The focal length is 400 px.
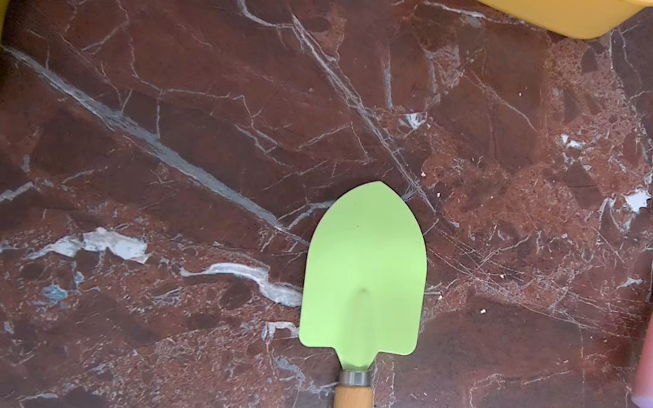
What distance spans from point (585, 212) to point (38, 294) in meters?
0.329

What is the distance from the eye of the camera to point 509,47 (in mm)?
271

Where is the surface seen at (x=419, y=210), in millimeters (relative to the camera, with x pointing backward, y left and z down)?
(-253, -60, 4)

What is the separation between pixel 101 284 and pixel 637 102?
36.4cm

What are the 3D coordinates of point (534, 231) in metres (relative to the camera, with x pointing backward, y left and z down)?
(-0.252, -0.140, 0.017)

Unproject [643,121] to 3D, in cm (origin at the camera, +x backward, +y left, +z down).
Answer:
(-26.8, -23.2, -5.9)

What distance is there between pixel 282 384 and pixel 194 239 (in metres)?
0.092

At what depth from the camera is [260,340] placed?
0.239 metres

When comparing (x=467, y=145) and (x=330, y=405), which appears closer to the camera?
(x=330, y=405)

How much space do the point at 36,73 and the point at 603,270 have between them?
0.357 m

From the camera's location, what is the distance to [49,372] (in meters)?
0.235

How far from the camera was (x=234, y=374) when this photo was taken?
0.236m

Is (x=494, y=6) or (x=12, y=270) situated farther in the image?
(x=494, y=6)

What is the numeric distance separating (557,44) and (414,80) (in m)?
0.109

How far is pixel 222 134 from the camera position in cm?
25.7

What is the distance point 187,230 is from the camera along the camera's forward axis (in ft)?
0.814

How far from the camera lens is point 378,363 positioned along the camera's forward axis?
0.238 meters

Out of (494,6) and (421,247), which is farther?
(494,6)

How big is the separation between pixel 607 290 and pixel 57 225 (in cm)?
33.7

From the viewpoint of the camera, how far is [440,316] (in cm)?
24.3

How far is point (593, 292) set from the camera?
0.247m
